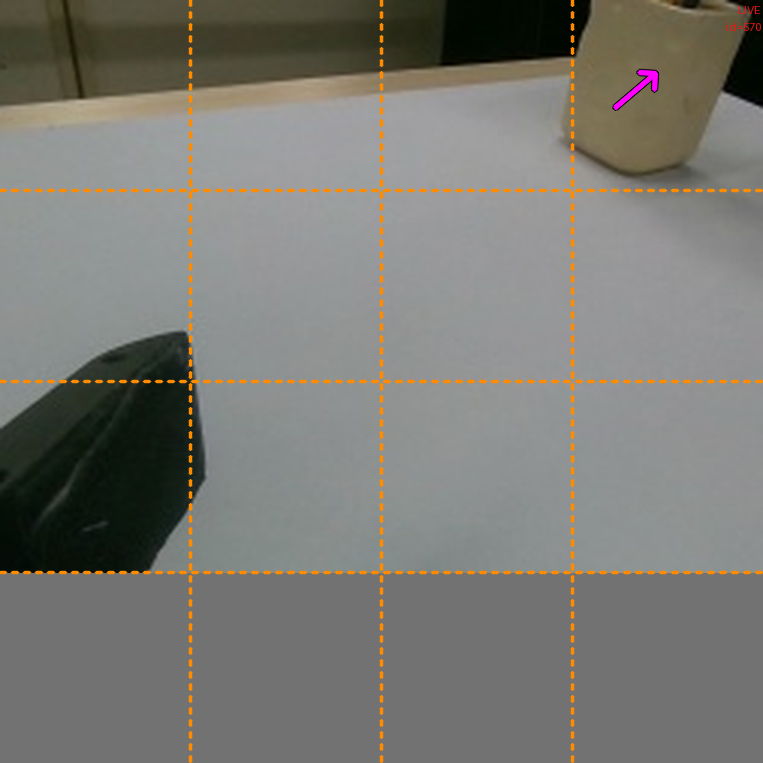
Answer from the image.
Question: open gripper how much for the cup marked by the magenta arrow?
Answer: I'd say 3.9 inches.

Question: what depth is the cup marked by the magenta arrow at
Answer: Approximately 15.9 inches.

